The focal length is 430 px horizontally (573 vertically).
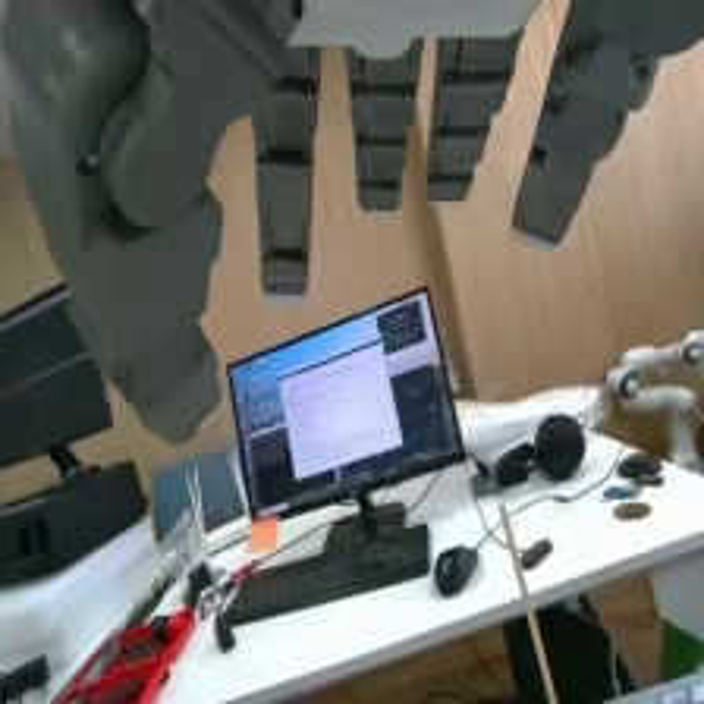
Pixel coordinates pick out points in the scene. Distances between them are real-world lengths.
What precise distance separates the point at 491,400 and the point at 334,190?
1474 mm

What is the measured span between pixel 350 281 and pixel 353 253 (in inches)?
5.58

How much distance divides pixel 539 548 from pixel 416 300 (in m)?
0.49

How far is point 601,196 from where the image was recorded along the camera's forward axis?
254.3cm

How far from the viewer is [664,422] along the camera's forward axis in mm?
2476

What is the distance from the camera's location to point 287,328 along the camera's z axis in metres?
2.86

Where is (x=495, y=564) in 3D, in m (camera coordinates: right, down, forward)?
(0.242, 0.282, 0.751)

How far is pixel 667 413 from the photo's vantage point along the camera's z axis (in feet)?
7.82

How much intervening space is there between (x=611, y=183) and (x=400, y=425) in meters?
2.25

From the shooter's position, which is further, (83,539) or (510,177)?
(510,177)

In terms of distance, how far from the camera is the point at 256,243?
286.0 centimetres

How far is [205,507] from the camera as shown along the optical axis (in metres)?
2.56

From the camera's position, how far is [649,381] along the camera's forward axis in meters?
2.64

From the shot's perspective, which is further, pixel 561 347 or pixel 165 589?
pixel 561 347

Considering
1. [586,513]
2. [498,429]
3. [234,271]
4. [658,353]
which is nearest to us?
[586,513]

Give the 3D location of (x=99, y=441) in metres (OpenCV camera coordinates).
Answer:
(-1.759, 0.468, 2.920)

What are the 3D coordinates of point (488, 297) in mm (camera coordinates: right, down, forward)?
(775, -237, 2526)

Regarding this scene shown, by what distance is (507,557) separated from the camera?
75.6 cm

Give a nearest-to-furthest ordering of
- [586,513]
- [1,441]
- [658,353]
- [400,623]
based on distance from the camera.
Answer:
[400,623] → [586,513] → [1,441] → [658,353]

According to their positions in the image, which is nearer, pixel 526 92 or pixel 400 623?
pixel 400 623

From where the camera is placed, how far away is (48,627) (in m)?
0.94

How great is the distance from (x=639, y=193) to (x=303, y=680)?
280.7cm

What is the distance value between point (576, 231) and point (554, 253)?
0.539ft
